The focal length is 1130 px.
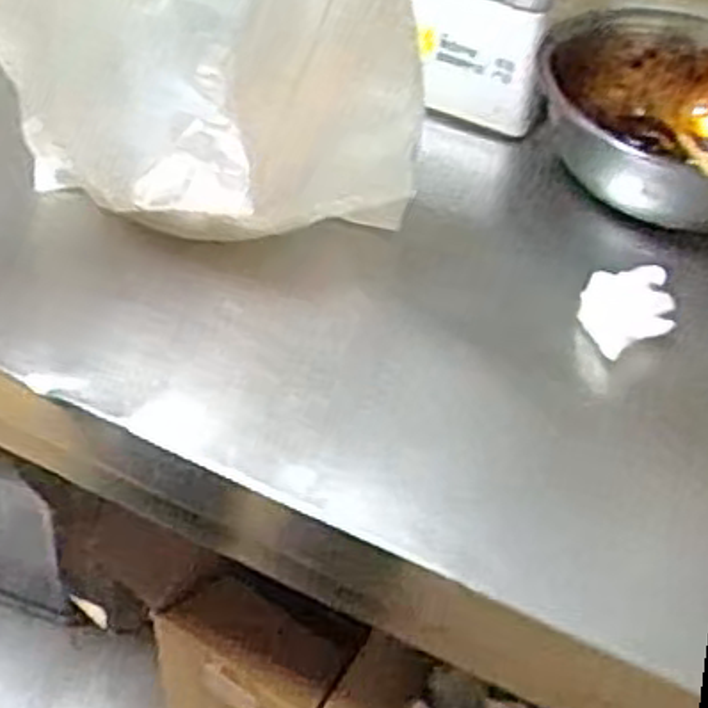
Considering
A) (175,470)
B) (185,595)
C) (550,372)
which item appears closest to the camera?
(175,470)

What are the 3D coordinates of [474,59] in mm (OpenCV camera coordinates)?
(74, -182, 698)

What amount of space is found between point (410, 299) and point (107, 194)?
0.164m

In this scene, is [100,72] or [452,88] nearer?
[100,72]

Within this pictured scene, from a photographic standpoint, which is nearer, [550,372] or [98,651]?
[550,372]

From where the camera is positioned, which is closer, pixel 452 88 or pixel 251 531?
pixel 251 531

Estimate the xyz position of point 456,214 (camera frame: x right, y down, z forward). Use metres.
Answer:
(0.060, -0.082, 0.669)

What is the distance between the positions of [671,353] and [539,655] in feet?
0.653

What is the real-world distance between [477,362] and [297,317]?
9.4 centimetres

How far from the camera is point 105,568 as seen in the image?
0.835 metres

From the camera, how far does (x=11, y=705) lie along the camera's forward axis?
41.49 inches

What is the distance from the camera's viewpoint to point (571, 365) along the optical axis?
0.569 metres

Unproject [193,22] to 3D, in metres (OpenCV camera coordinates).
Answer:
(-0.063, -0.129, 0.440)

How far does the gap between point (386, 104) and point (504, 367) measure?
14.2 cm

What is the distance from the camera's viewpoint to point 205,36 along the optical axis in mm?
441

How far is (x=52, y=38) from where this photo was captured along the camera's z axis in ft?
1.663

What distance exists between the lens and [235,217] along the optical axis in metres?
0.534

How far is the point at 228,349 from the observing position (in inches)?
21.43

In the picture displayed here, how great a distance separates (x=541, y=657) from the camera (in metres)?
0.464

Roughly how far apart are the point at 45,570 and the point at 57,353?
1.923ft

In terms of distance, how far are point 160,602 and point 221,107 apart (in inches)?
17.54

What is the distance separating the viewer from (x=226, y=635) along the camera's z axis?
796 millimetres

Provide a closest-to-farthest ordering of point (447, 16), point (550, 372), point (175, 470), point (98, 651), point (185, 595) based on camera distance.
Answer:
point (175, 470)
point (550, 372)
point (447, 16)
point (185, 595)
point (98, 651)
